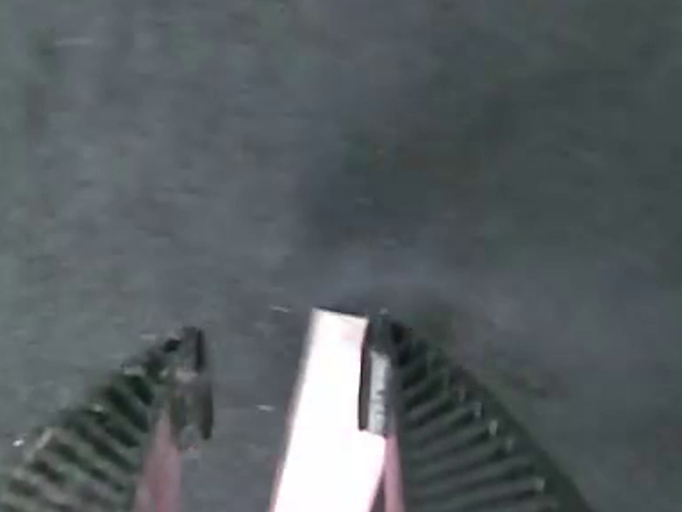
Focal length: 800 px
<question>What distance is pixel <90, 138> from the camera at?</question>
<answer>It's roughly 129 mm from the lens.</answer>
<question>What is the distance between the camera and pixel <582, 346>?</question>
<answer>About 144 mm.</answer>
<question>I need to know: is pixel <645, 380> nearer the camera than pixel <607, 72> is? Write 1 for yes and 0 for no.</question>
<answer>0</answer>
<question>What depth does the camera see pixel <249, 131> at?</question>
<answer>The depth is 128 mm.</answer>
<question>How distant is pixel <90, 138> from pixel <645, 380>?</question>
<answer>My estimate is 105 mm.</answer>
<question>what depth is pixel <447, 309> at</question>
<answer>Its depth is about 141 mm.</answer>
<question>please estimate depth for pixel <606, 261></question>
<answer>Pixel <606, 261> sits about 136 mm away.</answer>
